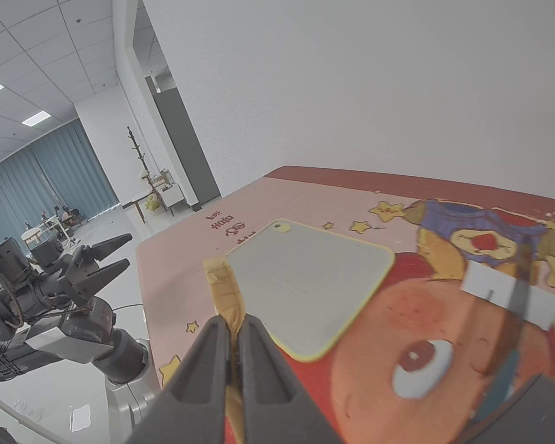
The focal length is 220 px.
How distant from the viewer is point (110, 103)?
357.4 cm

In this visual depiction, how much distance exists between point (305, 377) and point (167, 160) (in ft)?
10.817

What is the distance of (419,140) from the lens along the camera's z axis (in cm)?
42.1

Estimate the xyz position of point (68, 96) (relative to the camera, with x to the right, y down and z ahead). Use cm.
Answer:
(-407.4, -248.3, 272.9)

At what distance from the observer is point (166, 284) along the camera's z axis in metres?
0.385

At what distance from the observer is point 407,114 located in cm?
41.0

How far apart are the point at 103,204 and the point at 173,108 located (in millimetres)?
3860

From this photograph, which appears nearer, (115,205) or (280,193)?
(280,193)

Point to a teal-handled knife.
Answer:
[509, 363]

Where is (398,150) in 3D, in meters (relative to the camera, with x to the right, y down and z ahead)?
(0.282, -0.157, 0.472)

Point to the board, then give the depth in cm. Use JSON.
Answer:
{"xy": [305, 281], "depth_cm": 30.8}

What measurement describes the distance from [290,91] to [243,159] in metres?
0.512

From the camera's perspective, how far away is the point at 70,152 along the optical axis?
148.63 inches

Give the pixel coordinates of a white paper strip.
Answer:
[513,295]

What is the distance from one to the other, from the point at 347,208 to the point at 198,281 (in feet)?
1.038

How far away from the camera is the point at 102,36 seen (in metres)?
1.883

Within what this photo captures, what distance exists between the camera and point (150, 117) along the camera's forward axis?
246.2 centimetres

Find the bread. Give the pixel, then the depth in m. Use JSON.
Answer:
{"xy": [223, 295], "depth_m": 0.089}

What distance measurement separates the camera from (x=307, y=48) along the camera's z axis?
47.9 centimetres

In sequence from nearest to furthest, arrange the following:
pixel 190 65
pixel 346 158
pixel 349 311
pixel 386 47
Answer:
pixel 349 311 → pixel 386 47 → pixel 346 158 → pixel 190 65

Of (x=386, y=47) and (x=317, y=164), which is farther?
(x=317, y=164)
